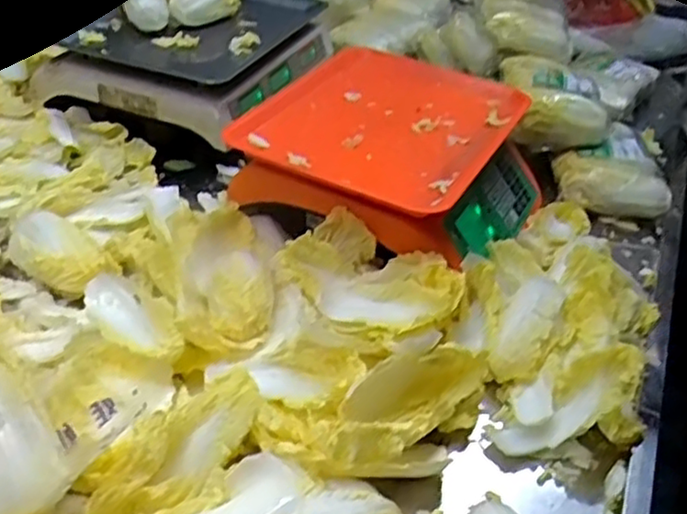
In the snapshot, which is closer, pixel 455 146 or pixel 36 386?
pixel 36 386

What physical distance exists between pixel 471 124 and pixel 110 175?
1.325 feet

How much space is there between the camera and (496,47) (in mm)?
951

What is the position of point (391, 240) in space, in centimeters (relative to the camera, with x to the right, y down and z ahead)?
(4.4, -1.5, 65.9)

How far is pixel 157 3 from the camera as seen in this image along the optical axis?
0.88 meters

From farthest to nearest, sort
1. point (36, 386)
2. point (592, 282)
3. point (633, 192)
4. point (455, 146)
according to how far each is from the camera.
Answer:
point (633, 192)
point (455, 146)
point (592, 282)
point (36, 386)

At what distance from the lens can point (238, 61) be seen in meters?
0.87

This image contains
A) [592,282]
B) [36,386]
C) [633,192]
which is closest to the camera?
[36,386]

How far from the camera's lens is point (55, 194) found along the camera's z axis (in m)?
0.70

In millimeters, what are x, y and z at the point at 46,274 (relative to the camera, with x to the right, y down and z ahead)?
(-257, 15, 619)

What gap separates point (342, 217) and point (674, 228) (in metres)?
0.37

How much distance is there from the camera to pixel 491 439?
0.56 meters

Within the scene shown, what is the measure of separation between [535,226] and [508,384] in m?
0.21

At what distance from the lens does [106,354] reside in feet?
1.78

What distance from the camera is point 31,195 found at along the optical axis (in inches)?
29.06

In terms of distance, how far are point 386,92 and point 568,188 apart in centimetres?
23.2

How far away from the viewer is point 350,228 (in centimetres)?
66.9

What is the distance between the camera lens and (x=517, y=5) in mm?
928

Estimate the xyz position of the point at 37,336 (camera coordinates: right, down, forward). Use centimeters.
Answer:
(-24.6, 6.4, 57.6)

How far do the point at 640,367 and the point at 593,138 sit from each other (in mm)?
378

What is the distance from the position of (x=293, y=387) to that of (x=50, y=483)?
0.633 ft

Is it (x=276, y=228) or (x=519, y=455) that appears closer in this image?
(x=519, y=455)

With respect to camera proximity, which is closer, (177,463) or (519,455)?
(177,463)
